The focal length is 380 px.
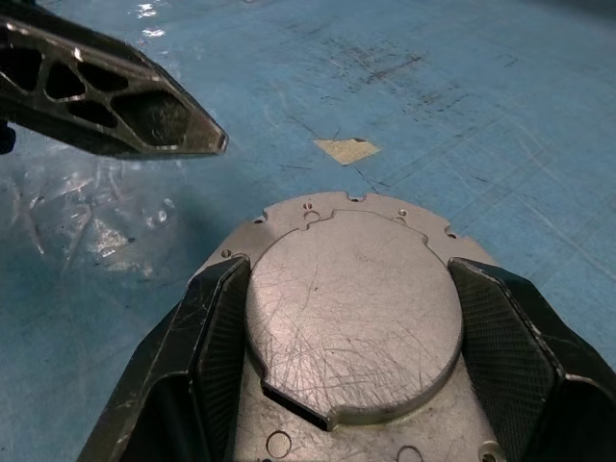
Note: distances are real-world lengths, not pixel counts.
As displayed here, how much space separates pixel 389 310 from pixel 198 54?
265 millimetres

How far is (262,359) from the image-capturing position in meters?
0.084

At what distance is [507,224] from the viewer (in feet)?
0.553

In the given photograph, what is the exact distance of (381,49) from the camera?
0.921ft

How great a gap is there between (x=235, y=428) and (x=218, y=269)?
0.115 ft

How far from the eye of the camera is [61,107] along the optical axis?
89 millimetres

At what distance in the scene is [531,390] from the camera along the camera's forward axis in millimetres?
66

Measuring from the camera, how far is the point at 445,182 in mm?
187

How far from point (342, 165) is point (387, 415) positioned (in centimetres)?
14.0

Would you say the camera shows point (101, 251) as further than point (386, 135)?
No

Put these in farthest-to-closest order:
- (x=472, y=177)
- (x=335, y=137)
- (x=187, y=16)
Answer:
(x=187, y=16), (x=335, y=137), (x=472, y=177)

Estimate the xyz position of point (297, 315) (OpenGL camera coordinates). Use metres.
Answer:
(-0.001, -0.020, -0.092)

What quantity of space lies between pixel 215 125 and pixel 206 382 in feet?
0.191

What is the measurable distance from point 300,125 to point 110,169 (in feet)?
0.350

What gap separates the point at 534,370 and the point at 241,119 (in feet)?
0.654

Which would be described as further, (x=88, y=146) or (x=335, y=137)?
(x=335, y=137)

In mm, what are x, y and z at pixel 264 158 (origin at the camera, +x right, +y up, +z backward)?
(-21, 40, -202)

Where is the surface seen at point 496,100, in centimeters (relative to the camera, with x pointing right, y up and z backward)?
(12.0, 8.2, -23.3)

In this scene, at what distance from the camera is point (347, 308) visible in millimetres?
93

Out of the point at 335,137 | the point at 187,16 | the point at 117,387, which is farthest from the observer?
the point at 187,16

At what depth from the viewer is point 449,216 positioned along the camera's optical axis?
0.567 ft

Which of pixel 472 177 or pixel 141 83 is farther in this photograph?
pixel 472 177

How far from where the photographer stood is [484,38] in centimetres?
28.8
